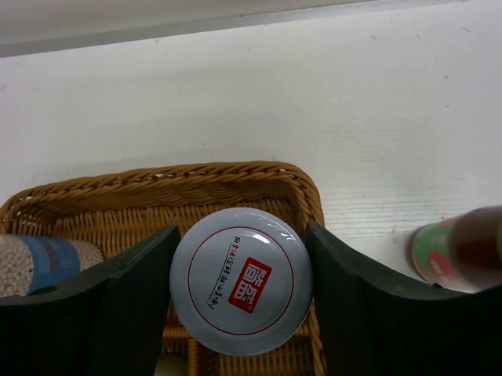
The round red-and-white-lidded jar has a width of 6 centimetres.
